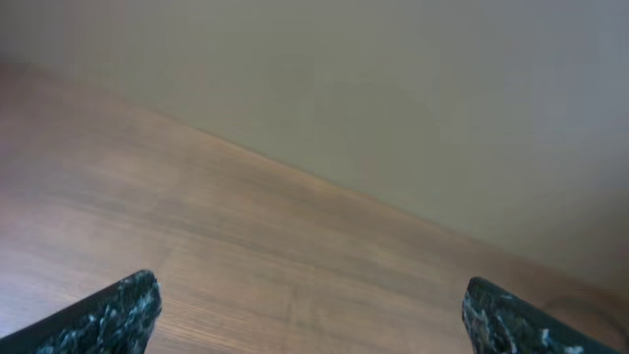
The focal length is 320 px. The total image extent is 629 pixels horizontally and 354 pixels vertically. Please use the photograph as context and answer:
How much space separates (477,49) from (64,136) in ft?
2.138

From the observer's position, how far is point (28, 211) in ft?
1.159

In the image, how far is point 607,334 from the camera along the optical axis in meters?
0.668

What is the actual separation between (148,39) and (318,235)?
0.433m

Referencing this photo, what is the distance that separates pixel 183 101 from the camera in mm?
588

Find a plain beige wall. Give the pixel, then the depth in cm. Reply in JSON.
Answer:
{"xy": [413, 88], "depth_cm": 55.6}

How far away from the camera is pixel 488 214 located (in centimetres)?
70.0

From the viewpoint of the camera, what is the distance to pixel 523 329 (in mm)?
70

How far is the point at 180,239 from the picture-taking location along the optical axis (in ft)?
1.343

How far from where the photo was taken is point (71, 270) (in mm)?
325

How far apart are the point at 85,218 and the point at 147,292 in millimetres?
366

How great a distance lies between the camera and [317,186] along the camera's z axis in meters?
0.642

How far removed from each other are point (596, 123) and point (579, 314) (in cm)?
41.4

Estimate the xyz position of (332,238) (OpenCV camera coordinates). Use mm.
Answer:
(29, 102, 539)

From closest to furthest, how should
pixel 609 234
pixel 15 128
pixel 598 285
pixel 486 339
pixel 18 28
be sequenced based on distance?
pixel 486 339
pixel 15 128
pixel 18 28
pixel 609 234
pixel 598 285

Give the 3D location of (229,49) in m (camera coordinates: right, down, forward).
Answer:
(-0.144, -0.215, 0.533)

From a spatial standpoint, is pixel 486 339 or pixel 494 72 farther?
pixel 494 72

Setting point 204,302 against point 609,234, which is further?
point 609,234
